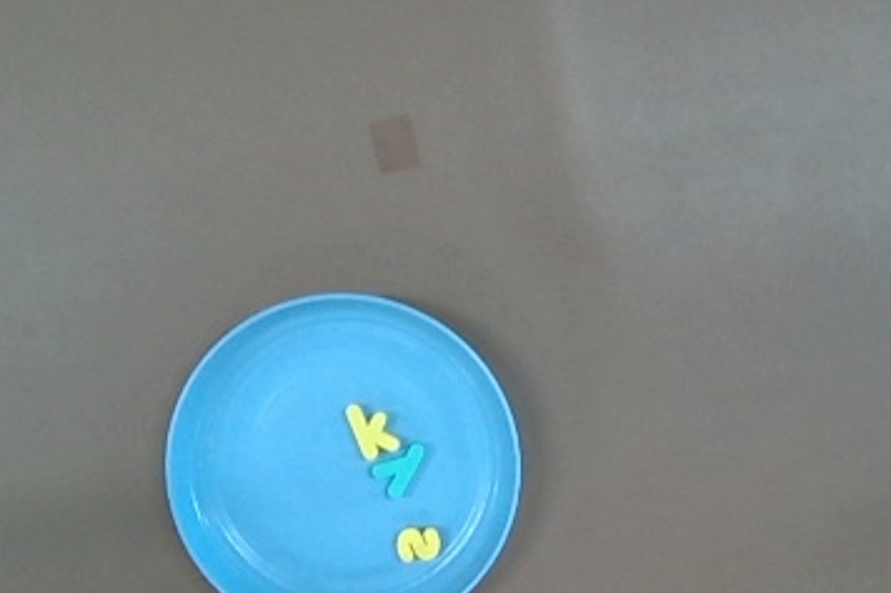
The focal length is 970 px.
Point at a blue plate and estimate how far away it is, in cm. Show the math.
Pixel: (296, 524)
Edges: (166, 469), (519, 469)
Size in pixels = 519 − 166 = 353 px
True size ≈ 19.8 cm
Distance from the camera = focal length × true size / size in pixels = 970 × 19.8 / 353 = 54.4 cm
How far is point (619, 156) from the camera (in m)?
0.553
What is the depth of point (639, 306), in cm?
56.2
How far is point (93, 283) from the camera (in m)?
0.550
